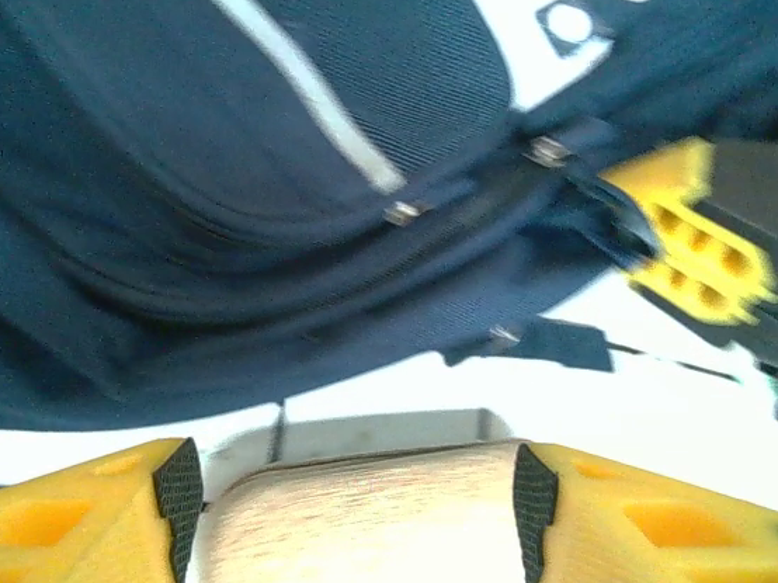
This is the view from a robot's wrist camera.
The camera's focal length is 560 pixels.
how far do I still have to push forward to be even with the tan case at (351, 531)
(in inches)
2.3 in

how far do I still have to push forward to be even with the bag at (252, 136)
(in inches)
4.2 in

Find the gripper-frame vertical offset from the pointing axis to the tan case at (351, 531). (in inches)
3.6 in down

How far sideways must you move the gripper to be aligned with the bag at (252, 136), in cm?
3.3 cm to the left

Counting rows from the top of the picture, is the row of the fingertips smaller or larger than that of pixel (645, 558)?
smaller

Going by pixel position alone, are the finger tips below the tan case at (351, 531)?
no

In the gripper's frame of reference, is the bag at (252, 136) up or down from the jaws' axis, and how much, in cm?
3.1 cm up

